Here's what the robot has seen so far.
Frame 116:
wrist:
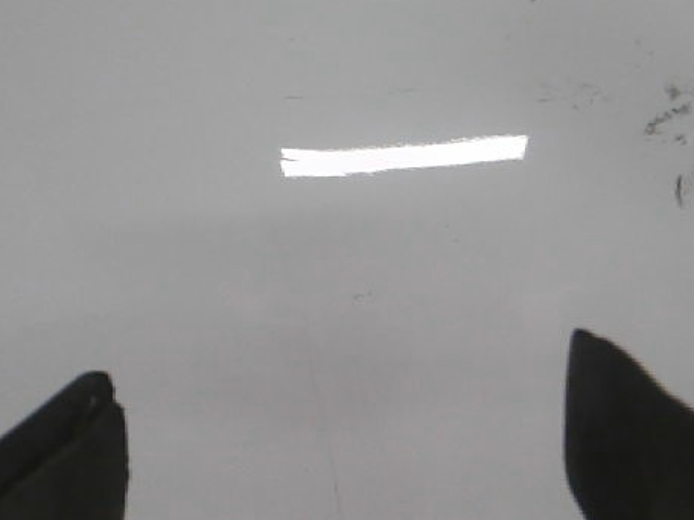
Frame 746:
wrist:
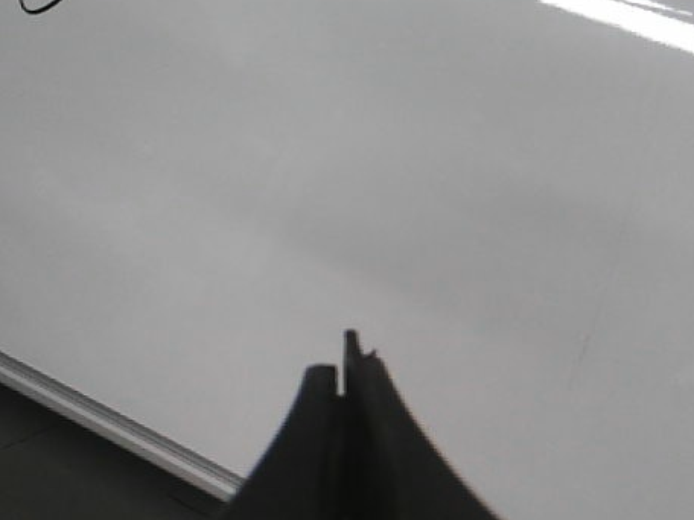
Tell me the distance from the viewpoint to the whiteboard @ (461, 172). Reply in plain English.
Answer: Its depth is about 0.337 metres.
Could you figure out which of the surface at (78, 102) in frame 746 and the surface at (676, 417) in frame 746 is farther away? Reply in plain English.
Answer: Looks like the surface at (78, 102) in frame 746.
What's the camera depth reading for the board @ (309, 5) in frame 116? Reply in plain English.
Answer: It's about 0.355 metres away.
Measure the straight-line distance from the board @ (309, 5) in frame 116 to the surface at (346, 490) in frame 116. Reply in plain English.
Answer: Estimated: 0.236 metres.
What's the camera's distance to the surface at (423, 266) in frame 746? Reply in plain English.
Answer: It's 0.353 metres away.
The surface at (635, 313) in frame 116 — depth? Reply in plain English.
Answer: I'd say 0.365 metres.
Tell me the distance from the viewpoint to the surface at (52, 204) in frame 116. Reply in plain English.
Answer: That's 0.366 metres.
